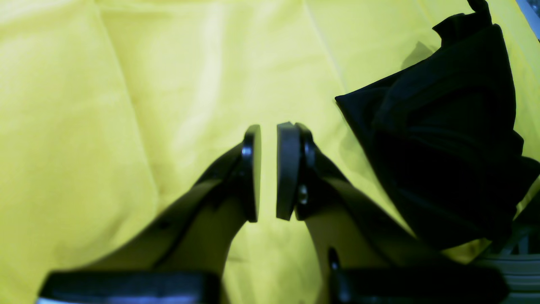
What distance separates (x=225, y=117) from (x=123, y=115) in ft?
0.293

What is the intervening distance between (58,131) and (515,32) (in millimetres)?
737

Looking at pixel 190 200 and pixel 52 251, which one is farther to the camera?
pixel 52 251

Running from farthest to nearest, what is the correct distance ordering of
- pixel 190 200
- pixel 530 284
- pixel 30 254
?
pixel 530 284, pixel 30 254, pixel 190 200

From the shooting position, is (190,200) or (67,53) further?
(67,53)

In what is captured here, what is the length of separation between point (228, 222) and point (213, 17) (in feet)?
0.807

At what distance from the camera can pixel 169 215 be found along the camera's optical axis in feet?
0.218

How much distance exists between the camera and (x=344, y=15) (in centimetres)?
30.6

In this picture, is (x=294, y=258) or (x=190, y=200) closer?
(x=190, y=200)

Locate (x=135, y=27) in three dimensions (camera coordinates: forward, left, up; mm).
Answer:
(228, 139, 127)

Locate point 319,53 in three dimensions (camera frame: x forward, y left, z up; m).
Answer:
(0.277, -0.054, 0.122)

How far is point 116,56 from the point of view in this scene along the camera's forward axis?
0.705 feet

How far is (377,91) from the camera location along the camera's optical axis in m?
0.277

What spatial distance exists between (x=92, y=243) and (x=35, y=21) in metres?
0.209

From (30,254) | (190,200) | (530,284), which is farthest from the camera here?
(530,284)

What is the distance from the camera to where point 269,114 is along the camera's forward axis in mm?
238

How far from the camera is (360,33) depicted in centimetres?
30.4

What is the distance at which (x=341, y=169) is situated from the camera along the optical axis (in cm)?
24.2

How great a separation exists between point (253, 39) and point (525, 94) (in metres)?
0.479

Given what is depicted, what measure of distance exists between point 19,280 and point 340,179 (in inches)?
9.03

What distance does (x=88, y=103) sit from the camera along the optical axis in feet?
0.650

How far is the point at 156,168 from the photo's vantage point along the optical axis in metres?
0.198

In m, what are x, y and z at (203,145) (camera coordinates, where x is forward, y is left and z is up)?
(0.213, 0.066, 0.008)
